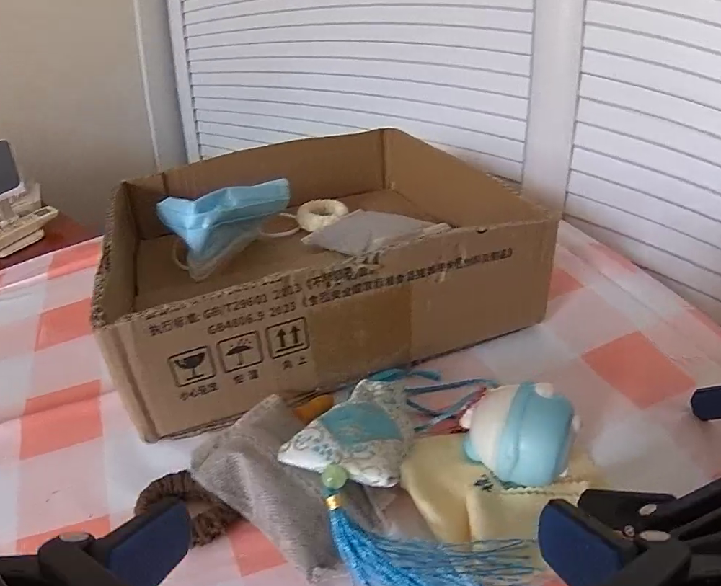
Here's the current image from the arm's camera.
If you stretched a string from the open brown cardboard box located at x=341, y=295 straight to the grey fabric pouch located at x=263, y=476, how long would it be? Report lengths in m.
about 0.095 m
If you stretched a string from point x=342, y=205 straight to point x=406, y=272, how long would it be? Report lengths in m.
about 0.193 m
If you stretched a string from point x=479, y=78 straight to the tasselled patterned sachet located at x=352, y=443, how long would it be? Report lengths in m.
about 0.496 m
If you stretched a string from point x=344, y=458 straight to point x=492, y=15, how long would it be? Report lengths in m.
about 0.514 m
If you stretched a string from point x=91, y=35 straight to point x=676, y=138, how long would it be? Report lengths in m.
about 0.967 m
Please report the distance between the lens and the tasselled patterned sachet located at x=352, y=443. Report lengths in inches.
about 8.1 in
